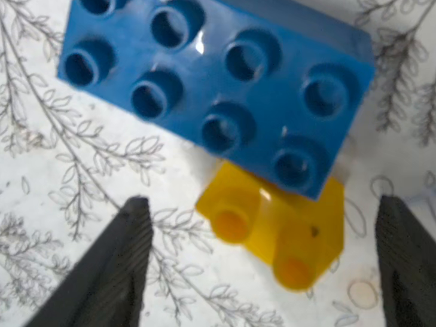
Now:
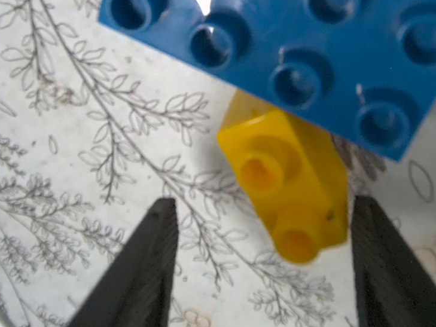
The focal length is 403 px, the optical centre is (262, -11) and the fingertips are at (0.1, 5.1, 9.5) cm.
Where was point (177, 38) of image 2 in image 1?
[122, 92]
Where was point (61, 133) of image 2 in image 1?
[32, 174]
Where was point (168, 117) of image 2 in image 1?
[128, 159]
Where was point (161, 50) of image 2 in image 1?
[109, 102]
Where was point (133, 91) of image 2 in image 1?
[96, 135]
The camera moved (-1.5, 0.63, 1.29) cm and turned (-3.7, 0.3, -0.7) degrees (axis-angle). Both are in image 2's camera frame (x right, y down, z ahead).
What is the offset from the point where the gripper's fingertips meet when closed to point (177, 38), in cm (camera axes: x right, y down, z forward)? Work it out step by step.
Same point in image 1: (122, 92)
Lens distortion: small
Corrected for the turn = (122, 92) rotated by (3.7, -0.3, 0.7) degrees = (121, 63)
Shift in x = 121 - 177 = -56 px
Pixels from centre = 121 - 262 = -141 px
Depth = (focal length * move right - pixels from centre * move ahead) / shift = (403 * (-1.5) - (-141) * 1.29) / (-56) = (-604.5 - (-181.89)) / (-56) = -422.61 / (-56) = 7.5 cm
Right of the camera = (x - centre x) * depth / focal length = (177 - 262) * 7.5 / 403 = -1.6 cm
Down from the camera = (y - centre y) * depth / focal length = (38 - (-11)) * 7.5 / 403 = 0.9 cm
Offset = (right, down, depth) - fingertips = (-1.6, 0.9, 7.5) - (0.1, 5.1, 9.5) = (-1.7, -4.2, -2.0) cm
Between the fingers? no
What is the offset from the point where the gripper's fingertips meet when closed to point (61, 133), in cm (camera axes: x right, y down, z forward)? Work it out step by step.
Same point in image 1: (32, 174)
Lens distortion: small
Corrected for the turn = (32, 174) rotated by (3.7, -0.3, 0.7) degrees = (33, 141)
Shift in x = 33 - 61 = -28 px
Pixels from centre = 33 - 262 = -229 px
Depth = (focal length * move right - pixels from centre * move ahead) / shift = (403 * (-1.5) - (-229) * 1.29) / (-28) = (-604.5 - (-295.41)) / (-28) = -309.09 / (-28) = 11.0 cm
Right of the camera ~ -5.5 cm
Down from the camera ~ 3.7 cm
Offset = (right, down, depth) - fingertips = (-5.5, 3.7, 11.0) - (0.1, 5.1, 9.5) = (-5.6, -1.4, 1.5) cm
Between the fingers? no
